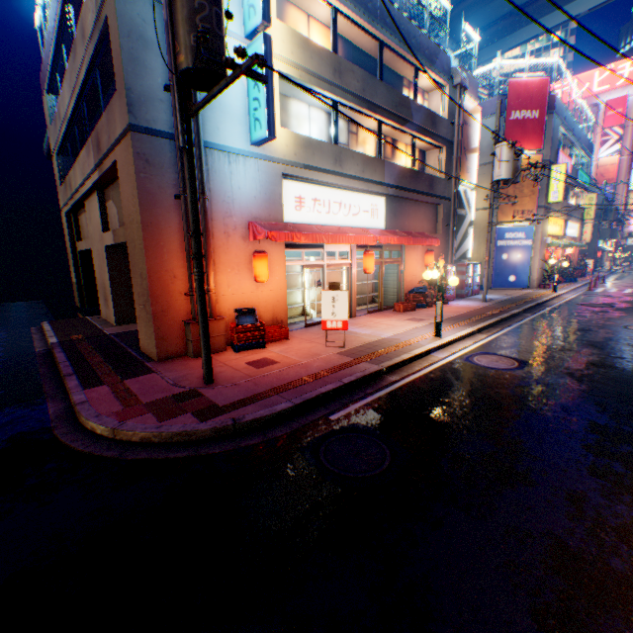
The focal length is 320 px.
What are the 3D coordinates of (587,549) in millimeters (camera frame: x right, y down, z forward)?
(2659, 2290, 3111)

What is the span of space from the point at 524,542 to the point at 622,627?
80 cm

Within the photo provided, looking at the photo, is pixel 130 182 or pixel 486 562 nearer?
pixel 486 562

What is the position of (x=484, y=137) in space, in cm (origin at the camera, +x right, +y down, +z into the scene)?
(1158, -1233, 2186)

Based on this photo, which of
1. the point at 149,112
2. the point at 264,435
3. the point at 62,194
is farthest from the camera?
the point at 62,194

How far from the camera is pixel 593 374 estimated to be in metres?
7.51

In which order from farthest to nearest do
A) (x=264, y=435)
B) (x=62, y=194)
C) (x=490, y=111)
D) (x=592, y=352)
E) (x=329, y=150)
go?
1. (x=490, y=111)
2. (x=62, y=194)
3. (x=329, y=150)
4. (x=592, y=352)
5. (x=264, y=435)

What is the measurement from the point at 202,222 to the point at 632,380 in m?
11.0

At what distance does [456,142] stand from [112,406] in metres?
19.7

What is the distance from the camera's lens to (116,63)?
24.6ft

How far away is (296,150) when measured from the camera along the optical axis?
10656mm

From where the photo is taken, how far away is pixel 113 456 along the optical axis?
4738 mm

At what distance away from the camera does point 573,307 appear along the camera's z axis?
1658cm

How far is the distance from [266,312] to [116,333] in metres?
5.99

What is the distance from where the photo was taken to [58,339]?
36.5ft

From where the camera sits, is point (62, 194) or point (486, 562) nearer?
point (486, 562)

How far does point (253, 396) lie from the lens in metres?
6.23

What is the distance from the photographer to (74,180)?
14.2 metres

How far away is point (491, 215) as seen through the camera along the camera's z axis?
1650cm

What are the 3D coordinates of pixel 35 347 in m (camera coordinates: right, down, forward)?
(-9.74, 1.08, 10.95)

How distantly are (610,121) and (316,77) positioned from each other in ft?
226

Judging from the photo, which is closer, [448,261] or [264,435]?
[264,435]

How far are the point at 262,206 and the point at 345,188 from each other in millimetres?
4389
